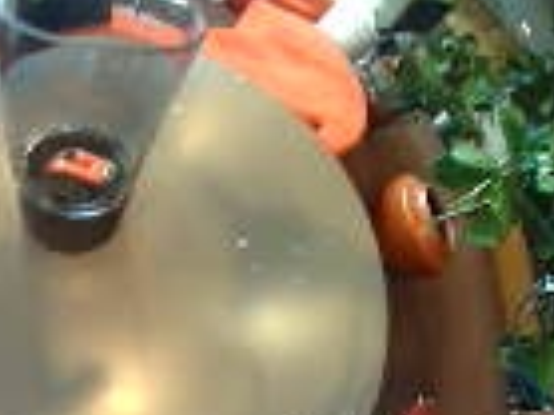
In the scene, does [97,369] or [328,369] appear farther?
[328,369]

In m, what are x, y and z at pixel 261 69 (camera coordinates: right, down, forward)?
(-0.027, -0.466, 1.055)

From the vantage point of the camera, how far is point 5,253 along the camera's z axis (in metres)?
0.233

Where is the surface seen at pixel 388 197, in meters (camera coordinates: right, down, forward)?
(0.690, -0.092, 1.985)

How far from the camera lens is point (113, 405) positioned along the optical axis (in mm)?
227

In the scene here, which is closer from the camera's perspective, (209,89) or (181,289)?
(181,289)

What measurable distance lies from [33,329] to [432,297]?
3030mm

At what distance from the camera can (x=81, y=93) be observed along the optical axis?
0.145 metres

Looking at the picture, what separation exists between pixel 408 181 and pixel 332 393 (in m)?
1.780

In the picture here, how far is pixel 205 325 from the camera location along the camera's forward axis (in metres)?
0.344

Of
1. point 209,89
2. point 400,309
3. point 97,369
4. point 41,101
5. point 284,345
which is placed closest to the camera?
point 41,101

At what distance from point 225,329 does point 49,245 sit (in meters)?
0.238

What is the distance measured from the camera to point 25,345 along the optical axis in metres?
0.200

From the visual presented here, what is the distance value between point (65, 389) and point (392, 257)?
6.497 feet

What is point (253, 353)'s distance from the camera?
371 mm

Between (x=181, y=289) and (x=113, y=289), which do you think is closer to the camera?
(x=113, y=289)

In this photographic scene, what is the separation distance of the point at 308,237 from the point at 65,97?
45.6cm

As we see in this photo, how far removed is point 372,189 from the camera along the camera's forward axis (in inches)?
100.43

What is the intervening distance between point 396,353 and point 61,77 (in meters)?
2.300

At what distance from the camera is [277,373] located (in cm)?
38.2

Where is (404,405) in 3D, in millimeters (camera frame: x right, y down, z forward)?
(1014, 1251, 1845)

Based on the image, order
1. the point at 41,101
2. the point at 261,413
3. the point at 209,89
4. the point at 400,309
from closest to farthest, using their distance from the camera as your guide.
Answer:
the point at 41,101
the point at 261,413
the point at 209,89
the point at 400,309

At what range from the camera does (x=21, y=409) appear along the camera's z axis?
16.5 centimetres
